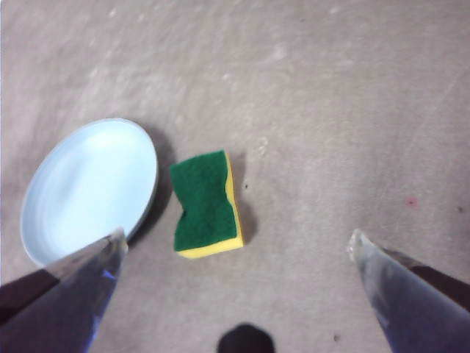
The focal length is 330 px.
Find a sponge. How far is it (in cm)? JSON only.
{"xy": [206, 202], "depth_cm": 33.0}
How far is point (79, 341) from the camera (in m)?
0.099
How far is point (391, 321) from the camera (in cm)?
10.7
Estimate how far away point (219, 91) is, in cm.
43.2
